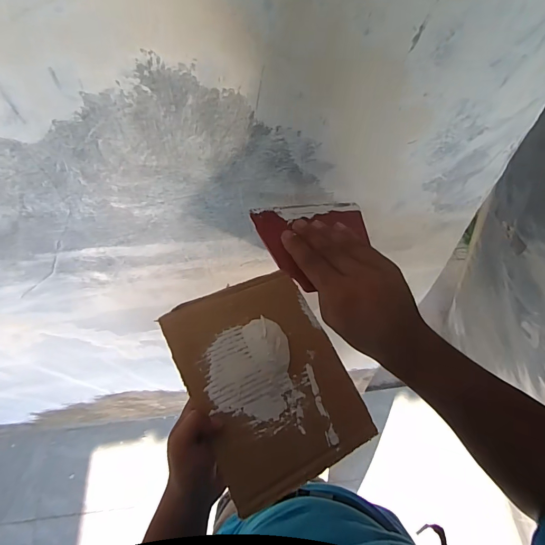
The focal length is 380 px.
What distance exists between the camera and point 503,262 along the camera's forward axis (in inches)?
30.66

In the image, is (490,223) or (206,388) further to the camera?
(490,223)

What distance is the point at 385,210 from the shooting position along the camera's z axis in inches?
17.89

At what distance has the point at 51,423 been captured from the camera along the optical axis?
1461 mm

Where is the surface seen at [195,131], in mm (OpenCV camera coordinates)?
(-69, -126, 334)

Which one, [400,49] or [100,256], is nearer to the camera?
[400,49]

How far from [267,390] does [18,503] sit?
4.858 feet

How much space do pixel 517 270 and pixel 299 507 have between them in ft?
1.962

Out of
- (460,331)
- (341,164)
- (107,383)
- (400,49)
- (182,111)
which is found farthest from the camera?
(460,331)

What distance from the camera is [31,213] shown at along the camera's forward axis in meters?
0.403

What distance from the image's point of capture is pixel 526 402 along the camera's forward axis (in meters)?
0.359

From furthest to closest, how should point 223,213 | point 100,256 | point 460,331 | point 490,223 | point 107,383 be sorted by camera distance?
1. point 460,331
2. point 107,383
3. point 490,223
4. point 100,256
5. point 223,213

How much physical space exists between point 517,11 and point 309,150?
0.182m

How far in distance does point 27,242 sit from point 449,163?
486mm

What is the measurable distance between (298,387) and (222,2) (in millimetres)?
380

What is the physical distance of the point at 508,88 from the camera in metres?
0.321

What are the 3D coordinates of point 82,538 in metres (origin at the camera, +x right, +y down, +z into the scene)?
(-0.653, 0.916, 1.291)

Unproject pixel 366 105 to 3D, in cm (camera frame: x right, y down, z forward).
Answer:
(8.2, -14.5, 32.7)

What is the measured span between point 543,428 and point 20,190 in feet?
1.815

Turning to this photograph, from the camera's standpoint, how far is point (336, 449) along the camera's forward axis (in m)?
0.428

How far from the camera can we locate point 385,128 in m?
0.350

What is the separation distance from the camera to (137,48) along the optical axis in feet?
0.883

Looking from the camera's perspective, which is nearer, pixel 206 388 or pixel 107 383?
pixel 206 388
